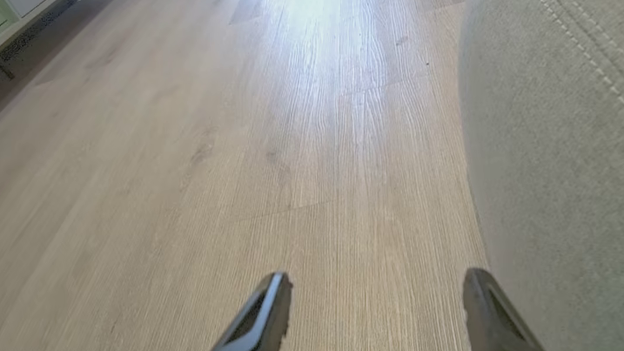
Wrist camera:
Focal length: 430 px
Quick one: depth of the point at (x=77, y=5)? -> roughly 2466 millimeters
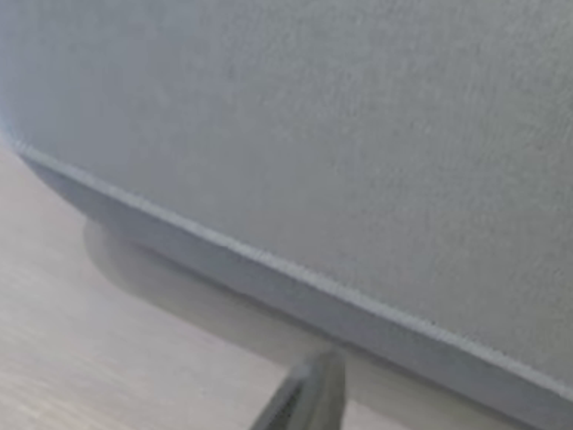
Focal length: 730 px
Quick one: depth of the point at (x=200, y=3)? -> roughly 375 millimeters
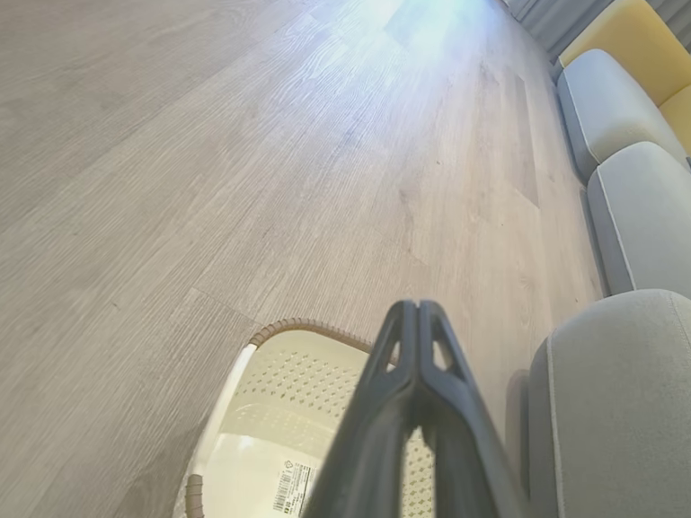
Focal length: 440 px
Quick one: depth of the seat at (x=665, y=418)? -> roughly 473 millimeters
